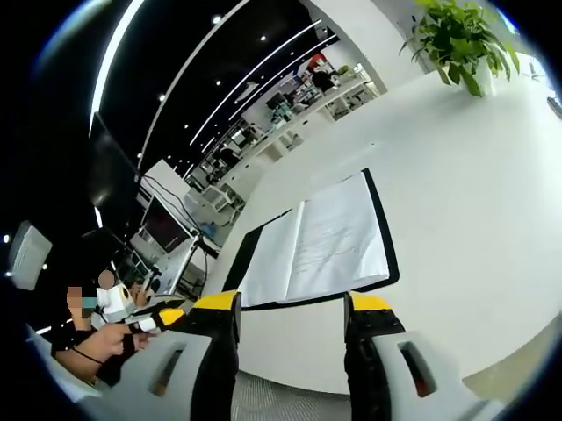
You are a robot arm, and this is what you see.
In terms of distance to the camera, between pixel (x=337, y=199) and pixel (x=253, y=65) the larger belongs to pixel (x=253, y=65).
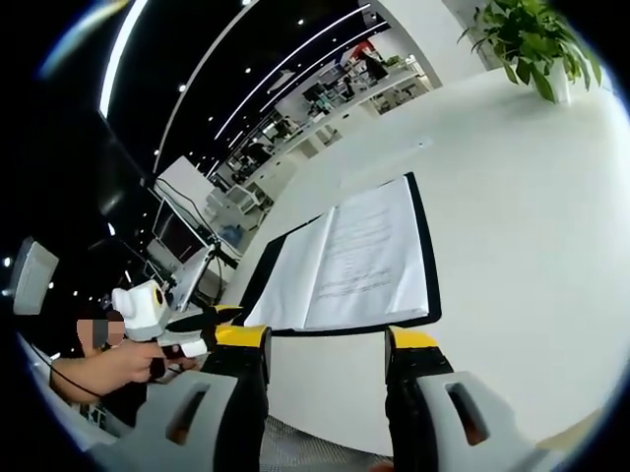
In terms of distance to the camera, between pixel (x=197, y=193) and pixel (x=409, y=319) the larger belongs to pixel (x=197, y=193).
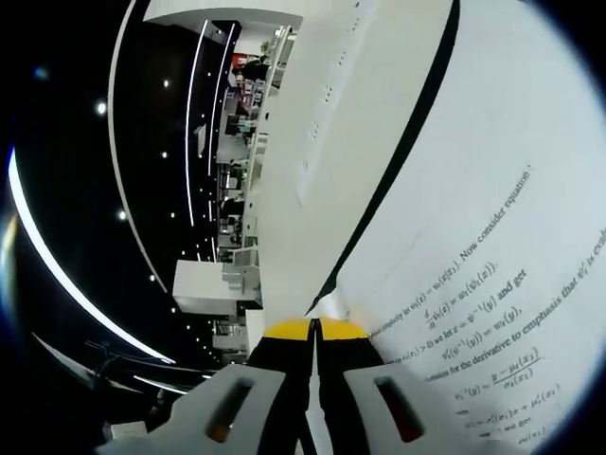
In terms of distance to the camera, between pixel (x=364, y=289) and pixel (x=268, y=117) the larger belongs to pixel (x=268, y=117).
